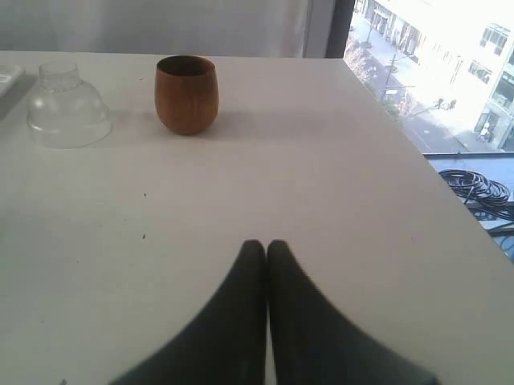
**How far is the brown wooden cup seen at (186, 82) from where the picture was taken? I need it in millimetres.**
Roughly 443 millimetres from the viewpoint.

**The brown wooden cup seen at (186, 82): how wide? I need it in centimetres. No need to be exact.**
Maybe 7 centimetres.

